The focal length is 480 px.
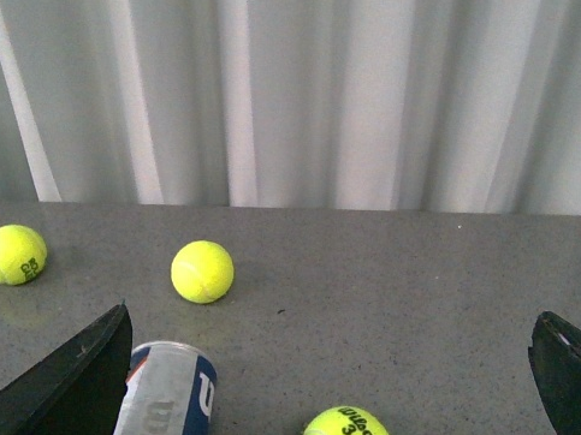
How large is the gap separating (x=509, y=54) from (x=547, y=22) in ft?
0.194

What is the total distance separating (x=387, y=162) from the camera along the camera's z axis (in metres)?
0.695

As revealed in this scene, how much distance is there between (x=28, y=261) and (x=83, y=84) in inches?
10.66

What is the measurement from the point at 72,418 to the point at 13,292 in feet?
1.819

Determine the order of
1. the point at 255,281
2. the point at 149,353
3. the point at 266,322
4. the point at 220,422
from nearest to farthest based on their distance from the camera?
the point at 149,353, the point at 220,422, the point at 266,322, the point at 255,281

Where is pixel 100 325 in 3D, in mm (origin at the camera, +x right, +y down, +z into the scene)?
(-36, 20, 90)

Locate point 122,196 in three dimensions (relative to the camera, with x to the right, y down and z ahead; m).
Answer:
(-0.274, -0.034, 0.774)

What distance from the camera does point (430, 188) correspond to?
0.755 m

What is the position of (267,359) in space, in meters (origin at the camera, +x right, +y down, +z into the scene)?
(-0.022, 0.139, 0.469)

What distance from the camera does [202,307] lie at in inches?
21.05

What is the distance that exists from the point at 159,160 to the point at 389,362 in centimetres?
42.8

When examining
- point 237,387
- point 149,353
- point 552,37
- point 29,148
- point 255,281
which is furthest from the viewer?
point 29,148

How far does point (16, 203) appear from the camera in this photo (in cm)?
73.7

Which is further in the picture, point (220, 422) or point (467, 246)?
point (467, 246)

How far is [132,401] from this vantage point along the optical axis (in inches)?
13.13

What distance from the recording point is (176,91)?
0.659 meters

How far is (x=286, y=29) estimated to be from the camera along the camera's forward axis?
1.993 ft

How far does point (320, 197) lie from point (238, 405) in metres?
0.408

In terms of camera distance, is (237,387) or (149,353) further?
(237,387)

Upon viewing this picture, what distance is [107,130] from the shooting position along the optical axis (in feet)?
2.352

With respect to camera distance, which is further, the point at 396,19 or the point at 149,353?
the point at 396,19

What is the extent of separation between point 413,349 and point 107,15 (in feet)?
1.787

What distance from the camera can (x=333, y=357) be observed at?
0.474 metres
